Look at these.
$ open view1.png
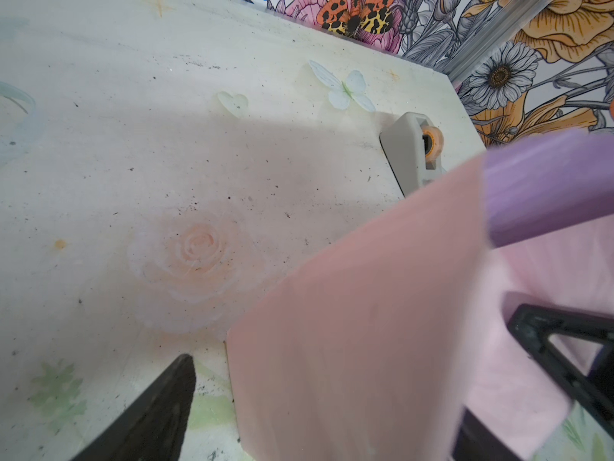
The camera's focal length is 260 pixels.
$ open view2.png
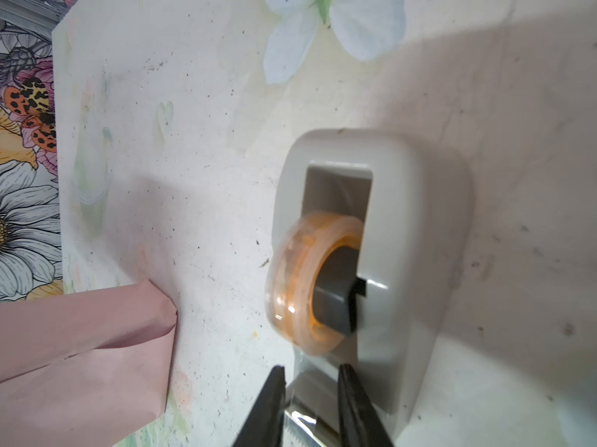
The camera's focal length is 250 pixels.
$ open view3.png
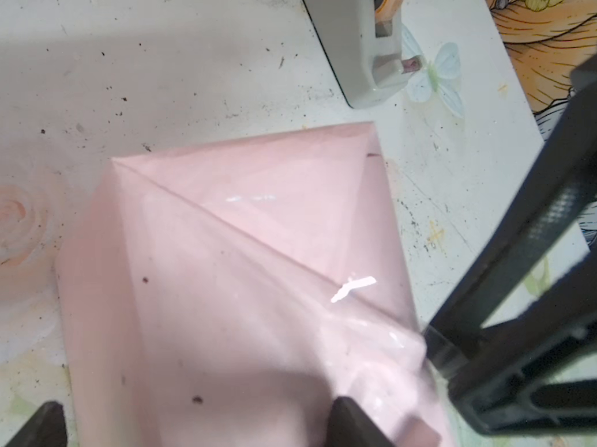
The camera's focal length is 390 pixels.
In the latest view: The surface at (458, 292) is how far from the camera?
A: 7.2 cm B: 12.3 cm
B

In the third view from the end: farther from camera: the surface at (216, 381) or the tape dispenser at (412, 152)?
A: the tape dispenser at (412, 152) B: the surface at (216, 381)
A

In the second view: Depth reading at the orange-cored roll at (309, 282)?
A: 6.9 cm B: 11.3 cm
A

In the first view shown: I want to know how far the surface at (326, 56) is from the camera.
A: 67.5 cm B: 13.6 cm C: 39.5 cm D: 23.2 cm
C

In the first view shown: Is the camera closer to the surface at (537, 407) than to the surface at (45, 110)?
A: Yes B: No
A

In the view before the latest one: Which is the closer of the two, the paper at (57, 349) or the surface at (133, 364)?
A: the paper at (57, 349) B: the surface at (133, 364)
A

